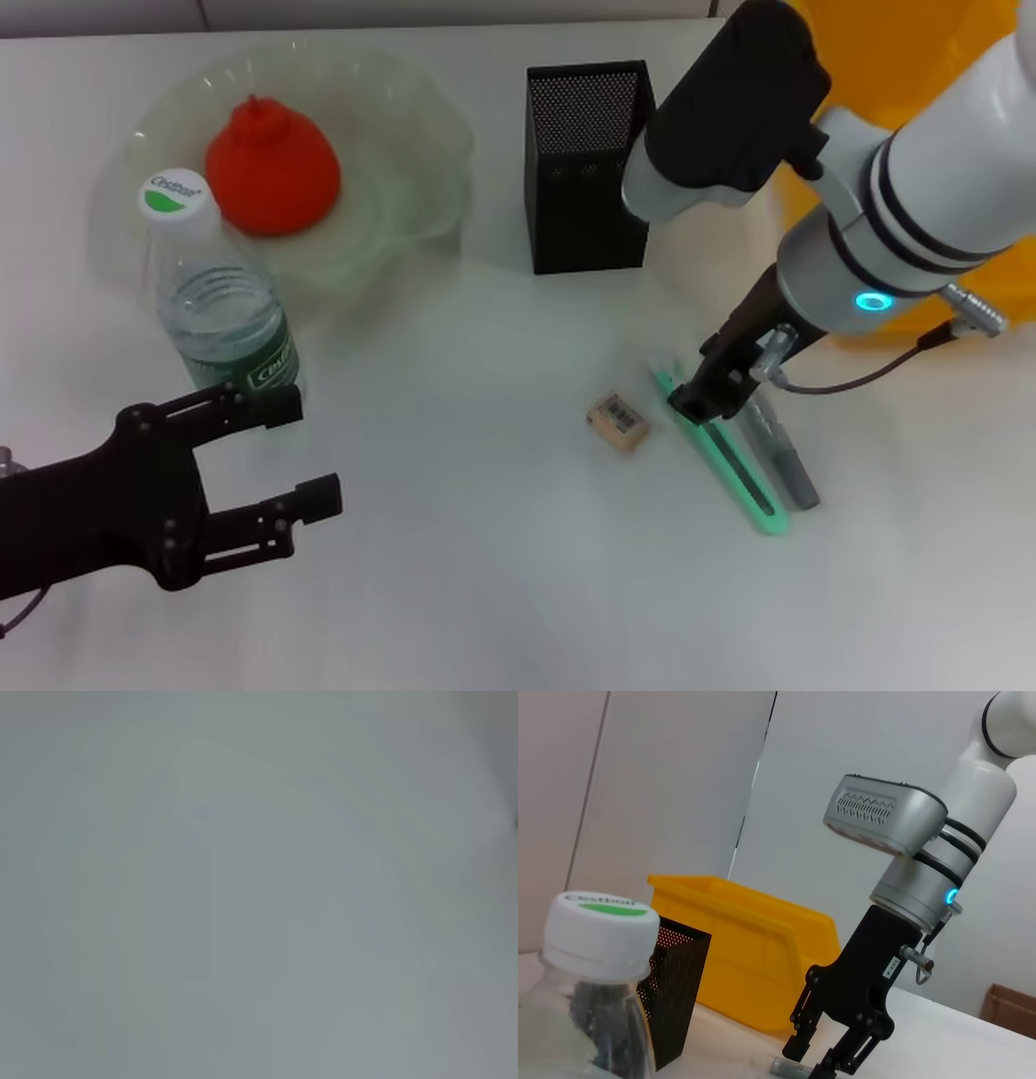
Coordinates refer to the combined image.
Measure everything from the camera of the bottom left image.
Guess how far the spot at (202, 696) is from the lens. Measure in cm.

about 25.7 centimetres

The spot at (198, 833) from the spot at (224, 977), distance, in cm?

about 3.2 centimetres

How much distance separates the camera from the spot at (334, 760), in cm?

about 25.4 centimetres

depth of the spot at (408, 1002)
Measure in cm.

about 23.4 centimetres

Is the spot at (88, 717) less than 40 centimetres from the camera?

yep

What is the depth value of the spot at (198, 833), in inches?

about 9.6 inches

